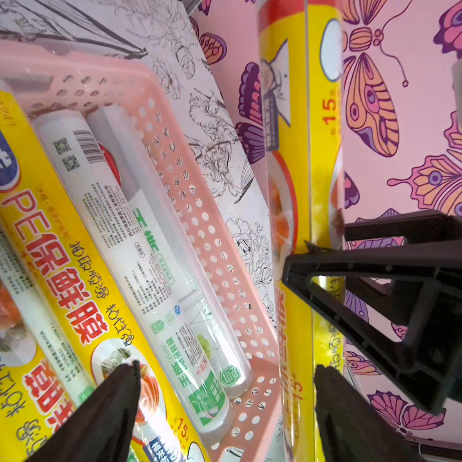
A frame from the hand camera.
> If the hand keeps moving straight where it points, how far until the fingertips are level with the pink basket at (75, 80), in cm?
16.0 cm.
> Aligning with the pink basket. Lateral correction? Vertical correction, in cm?
Left: 11.4 cm, then up: 9.3 cm.
